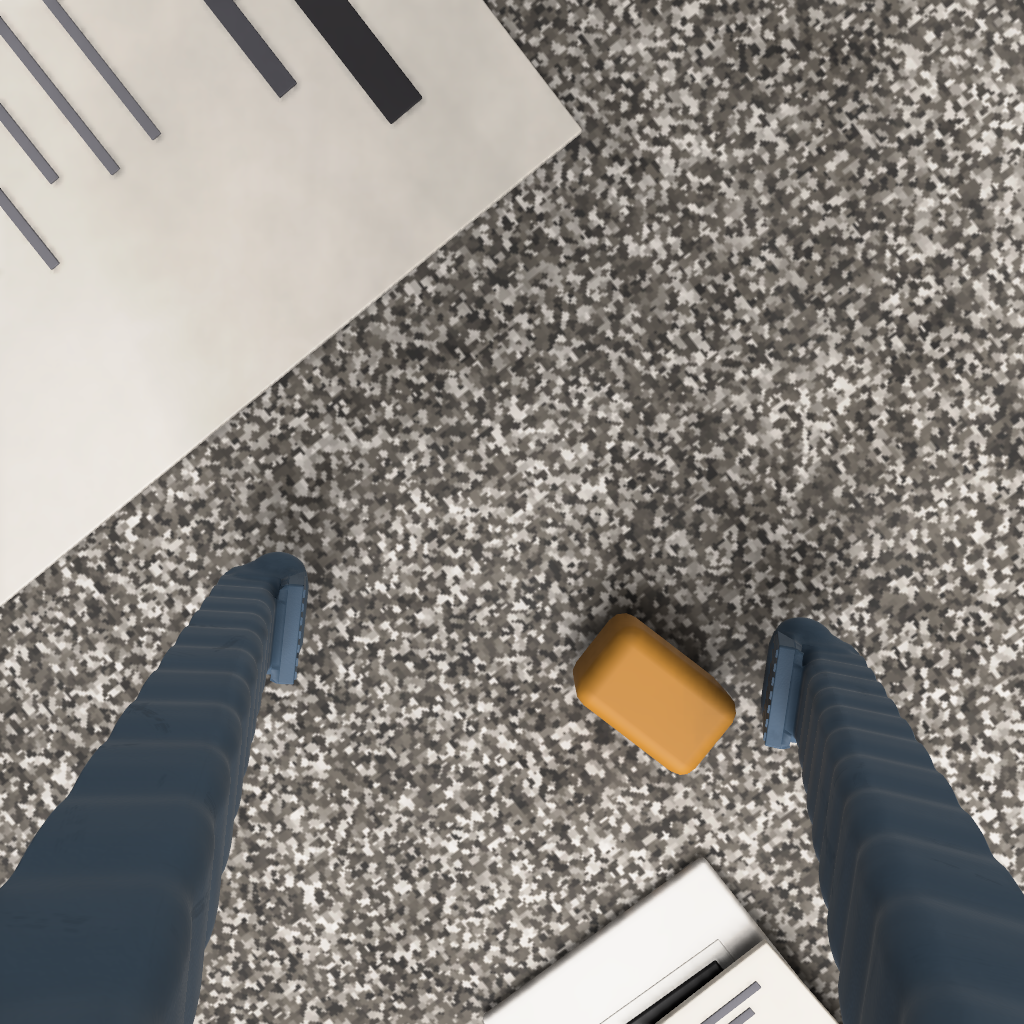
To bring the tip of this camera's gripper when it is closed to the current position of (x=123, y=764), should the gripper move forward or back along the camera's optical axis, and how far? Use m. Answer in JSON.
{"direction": "back", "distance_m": 0.187}

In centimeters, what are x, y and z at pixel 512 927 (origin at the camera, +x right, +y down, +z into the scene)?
(0.0, 19.5, 32.9)

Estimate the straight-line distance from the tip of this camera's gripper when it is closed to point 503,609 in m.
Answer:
0.027

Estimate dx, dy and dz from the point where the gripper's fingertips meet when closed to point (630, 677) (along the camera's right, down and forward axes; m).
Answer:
(0.038, 0.012, -0.018)

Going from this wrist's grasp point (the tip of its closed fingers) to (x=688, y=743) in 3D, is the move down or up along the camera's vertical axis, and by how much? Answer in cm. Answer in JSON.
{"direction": "down", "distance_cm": 3.9}

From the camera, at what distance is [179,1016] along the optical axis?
0.256ft

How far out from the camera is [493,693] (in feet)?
1.058

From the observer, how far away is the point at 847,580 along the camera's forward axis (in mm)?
314

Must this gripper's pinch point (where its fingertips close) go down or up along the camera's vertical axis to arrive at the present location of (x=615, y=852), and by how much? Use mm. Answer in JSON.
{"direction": "down", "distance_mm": 104}

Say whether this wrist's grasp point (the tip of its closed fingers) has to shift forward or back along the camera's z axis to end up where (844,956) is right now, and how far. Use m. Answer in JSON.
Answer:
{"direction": "back", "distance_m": 0.180}

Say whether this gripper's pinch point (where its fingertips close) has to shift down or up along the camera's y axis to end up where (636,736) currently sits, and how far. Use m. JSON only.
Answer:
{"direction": "down", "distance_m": 0.036}

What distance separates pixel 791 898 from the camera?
1.062 ft

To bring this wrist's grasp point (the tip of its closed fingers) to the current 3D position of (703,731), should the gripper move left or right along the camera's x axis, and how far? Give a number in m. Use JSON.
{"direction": "right", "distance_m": 0.067}

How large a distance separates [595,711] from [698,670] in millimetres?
46

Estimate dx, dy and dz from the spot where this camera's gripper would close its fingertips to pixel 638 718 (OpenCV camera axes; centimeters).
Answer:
(4.1, 2.9, -1.8)

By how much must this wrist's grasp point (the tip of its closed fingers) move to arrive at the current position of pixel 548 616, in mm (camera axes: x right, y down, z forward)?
(8, -6, 22)

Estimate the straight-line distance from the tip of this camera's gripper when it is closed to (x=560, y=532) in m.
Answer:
0.050

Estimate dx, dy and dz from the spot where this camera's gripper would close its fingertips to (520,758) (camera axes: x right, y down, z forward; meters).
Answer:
(-0.005, 0.060, 0.026)

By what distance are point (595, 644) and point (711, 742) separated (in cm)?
6.0

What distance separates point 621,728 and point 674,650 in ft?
0.131
